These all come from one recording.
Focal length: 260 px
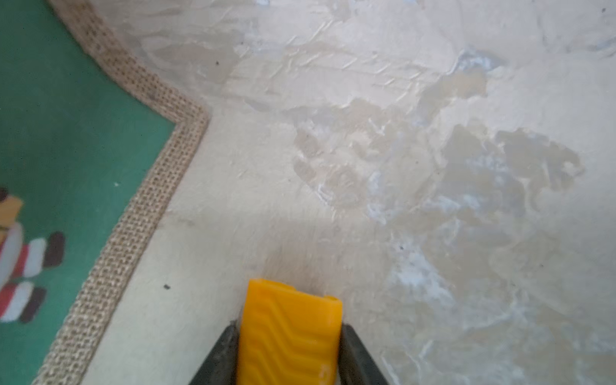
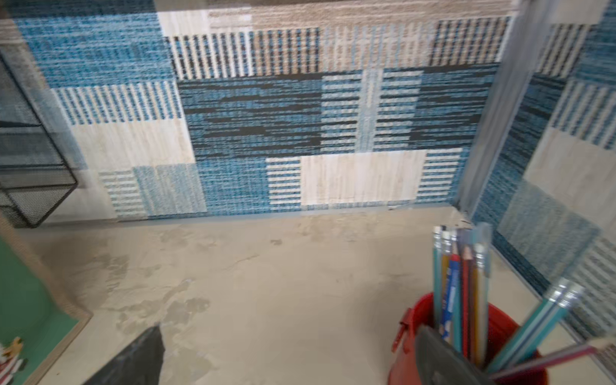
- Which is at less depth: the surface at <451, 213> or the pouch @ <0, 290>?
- the pouch @ <0, 290>
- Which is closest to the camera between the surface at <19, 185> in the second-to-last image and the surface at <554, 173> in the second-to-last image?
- the surface at <19, 185> in the second-to-last image
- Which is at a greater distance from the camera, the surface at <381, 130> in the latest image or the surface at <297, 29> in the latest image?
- the surface at <381, 130> in the latest image
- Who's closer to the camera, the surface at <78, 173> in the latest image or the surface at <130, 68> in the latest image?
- the surface at <130, 68> in the latest image
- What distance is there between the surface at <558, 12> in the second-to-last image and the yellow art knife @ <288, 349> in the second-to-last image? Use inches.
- 8.0 inches
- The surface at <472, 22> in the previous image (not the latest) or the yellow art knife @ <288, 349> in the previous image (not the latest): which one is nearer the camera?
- the yellow art knife @ <288, 349> in the previous image (not the latest)
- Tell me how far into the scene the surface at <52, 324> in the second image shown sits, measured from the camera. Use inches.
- 12.2 inches
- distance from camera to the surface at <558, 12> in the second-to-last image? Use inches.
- 5.8 inches
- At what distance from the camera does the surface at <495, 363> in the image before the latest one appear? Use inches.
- 4.0 inches
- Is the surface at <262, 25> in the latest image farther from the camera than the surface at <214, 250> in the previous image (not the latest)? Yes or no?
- yes
